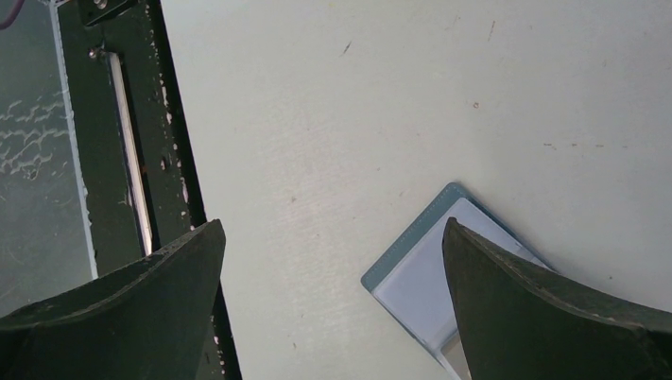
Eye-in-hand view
camera to the spot at <480, 18> distance pls
Round it.
30 centimetres.
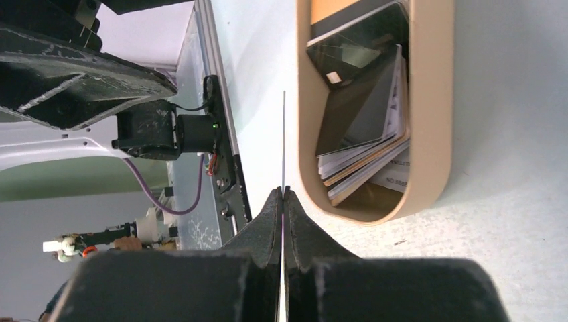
camera to the spot at <458, 78> distance pls
Round it.
16 centimetres.
